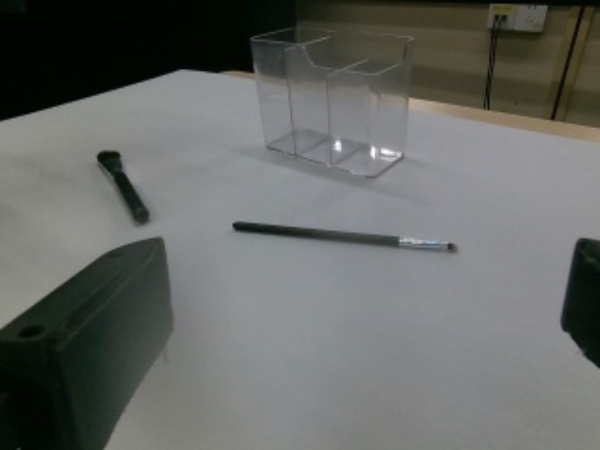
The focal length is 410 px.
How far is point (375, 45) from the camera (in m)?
0.34
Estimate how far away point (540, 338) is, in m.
0.20
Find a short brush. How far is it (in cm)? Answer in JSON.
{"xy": [124, 186], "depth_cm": 32.8}
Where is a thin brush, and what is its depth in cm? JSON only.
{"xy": [340, 235], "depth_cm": 26.8}
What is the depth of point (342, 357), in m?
0.19
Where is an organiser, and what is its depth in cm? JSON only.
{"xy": [334, 100], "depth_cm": 31.7}
